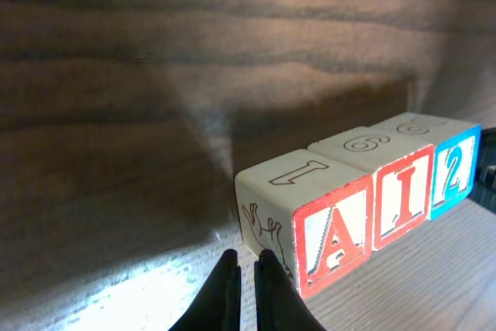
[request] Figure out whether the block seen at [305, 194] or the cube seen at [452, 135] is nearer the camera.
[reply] The block
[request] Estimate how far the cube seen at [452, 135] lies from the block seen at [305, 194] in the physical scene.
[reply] 2.5 inches
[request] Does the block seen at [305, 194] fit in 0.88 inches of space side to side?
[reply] No
